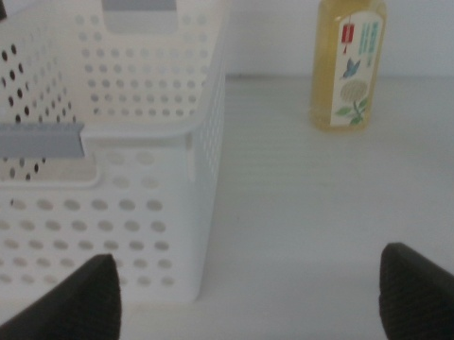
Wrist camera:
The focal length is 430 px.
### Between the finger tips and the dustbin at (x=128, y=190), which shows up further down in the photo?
In the photo, the finger tips appear further down.

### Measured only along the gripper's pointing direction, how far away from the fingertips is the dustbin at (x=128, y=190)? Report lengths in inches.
3.9 inches from the fingertips.

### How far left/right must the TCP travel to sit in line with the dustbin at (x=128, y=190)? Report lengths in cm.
6.1 centimeters to the left, approximately.

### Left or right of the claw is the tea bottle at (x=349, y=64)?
Pretty sure it's right.

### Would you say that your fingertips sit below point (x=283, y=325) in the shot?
No.

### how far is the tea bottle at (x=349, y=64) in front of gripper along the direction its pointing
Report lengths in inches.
13.6 inches or so.

